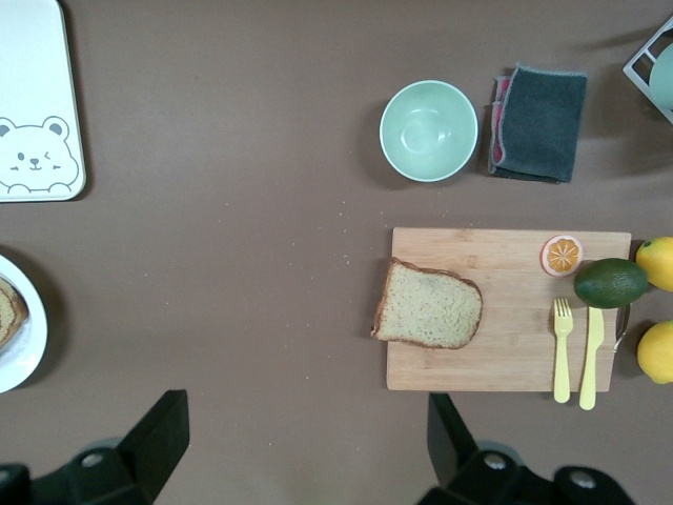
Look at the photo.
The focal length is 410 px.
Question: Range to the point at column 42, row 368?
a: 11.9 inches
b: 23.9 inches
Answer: b

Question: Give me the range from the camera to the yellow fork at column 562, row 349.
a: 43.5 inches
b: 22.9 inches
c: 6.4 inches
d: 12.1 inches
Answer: b

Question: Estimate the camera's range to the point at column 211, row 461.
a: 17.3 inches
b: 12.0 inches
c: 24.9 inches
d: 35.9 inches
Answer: c

